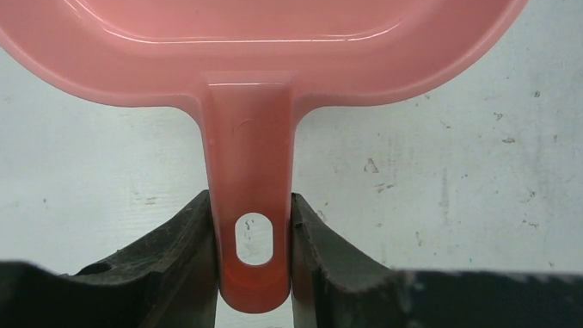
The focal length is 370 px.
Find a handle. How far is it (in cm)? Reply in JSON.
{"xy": [246, 108], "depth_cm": 10.0}
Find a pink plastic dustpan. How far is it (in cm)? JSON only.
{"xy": [246, 35], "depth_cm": 11.5}
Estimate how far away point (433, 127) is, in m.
0.313
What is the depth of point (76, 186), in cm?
30.5
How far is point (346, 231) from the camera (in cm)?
32.2
